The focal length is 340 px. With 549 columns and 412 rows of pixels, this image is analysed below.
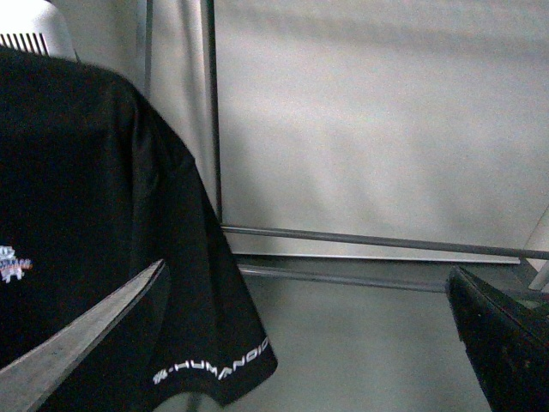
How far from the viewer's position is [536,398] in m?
0.069

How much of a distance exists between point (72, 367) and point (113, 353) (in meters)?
0.012

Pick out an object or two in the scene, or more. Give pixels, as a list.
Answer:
- black T-shirt [87, 172]

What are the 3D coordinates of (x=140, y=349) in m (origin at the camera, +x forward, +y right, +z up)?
(0.083, -0.033, -0.034)

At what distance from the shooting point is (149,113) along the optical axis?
0.272 meters

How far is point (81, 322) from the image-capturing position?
7.2 cm

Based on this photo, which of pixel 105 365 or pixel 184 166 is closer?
pixel 105 365

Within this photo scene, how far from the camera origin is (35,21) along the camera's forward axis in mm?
397

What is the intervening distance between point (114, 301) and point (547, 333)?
3.71 inches

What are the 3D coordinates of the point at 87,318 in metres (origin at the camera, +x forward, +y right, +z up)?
(0.073, -0.040, -0.023)

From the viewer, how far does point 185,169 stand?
28.8 centimetres

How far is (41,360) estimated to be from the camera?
0.203ft

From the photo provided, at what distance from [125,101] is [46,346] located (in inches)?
9.42

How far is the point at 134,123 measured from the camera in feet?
0.868

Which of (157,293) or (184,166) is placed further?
(184,166)

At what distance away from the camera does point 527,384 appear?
7.1 centimetres

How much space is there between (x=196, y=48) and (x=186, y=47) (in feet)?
0.104

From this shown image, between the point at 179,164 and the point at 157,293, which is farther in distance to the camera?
the point at 179,164
